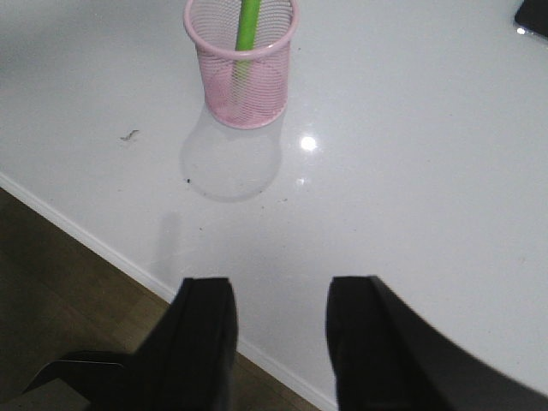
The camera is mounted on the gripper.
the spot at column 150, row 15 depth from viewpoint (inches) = 18
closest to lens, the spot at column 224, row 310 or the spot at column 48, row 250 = spot at column 224, row 310
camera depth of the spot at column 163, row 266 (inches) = 14
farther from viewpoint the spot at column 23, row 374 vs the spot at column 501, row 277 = spot at column 23, row 374
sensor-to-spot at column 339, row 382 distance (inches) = 4
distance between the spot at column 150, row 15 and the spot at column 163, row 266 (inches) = 11
